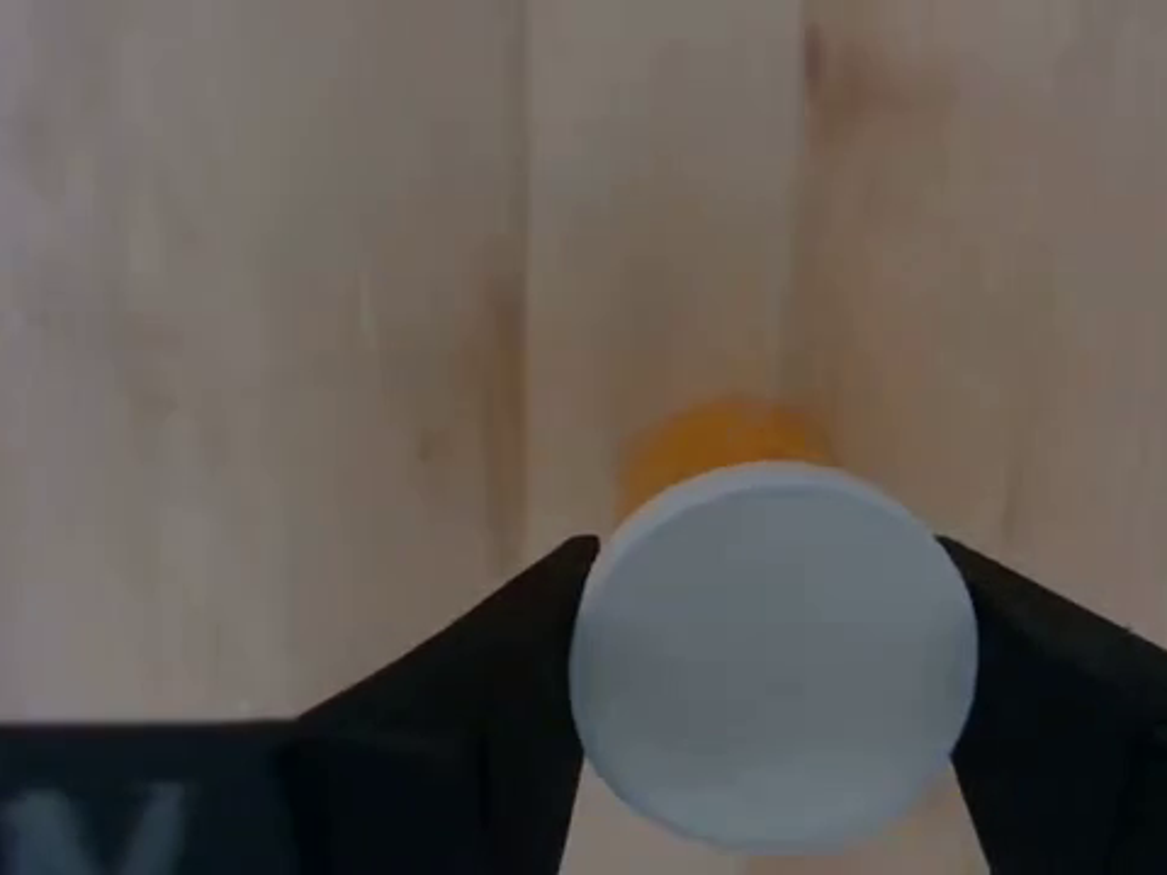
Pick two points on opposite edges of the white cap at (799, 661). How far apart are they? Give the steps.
Physical size ≈ 4.2 cm
Edges: (580, 618), (971, 696)
Apparent size = √((971 - 580)² + (696 - 618)²) = 399 px
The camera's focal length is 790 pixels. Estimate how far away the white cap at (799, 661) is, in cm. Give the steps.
Distance = focal length × physical size / apparent size = 790 × 4.2 / 399 = 8.3 cm
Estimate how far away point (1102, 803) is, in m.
0.065
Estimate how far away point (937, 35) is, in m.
0.134
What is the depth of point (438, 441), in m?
0.144
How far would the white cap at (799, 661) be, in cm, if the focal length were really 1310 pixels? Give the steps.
Distance = focal length × physical size / apparent size = 1310 × 4.2 / 399 = 13.8 cm
